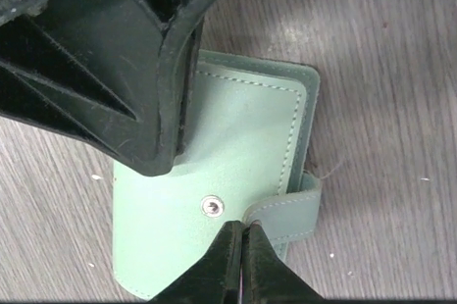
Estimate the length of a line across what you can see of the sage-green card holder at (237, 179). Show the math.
Physical size ~ 7.9 cm
Opposite edges: (114, 175), (311, 175)
Size in pixels = 311 - 114 = 197 px
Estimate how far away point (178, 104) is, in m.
0.12
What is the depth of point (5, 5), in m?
0.07
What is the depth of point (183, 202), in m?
0.16
